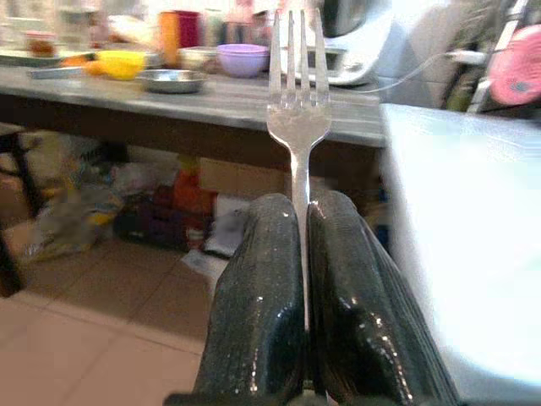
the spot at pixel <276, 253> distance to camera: 0.07 meters.
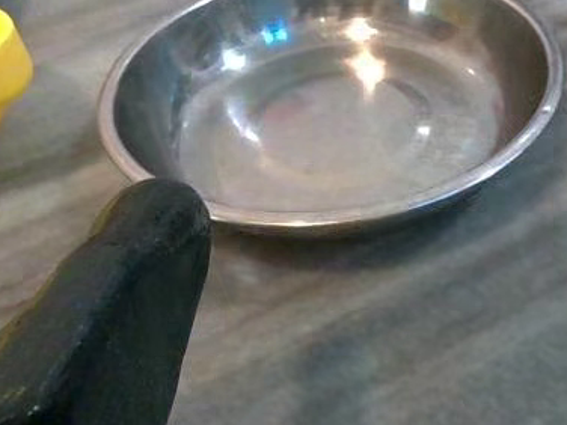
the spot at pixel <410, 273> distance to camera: 0.18 meters.
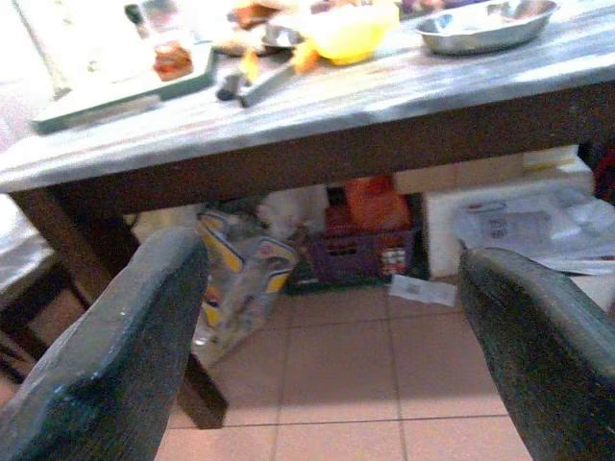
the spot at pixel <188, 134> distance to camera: 0.44 meters.
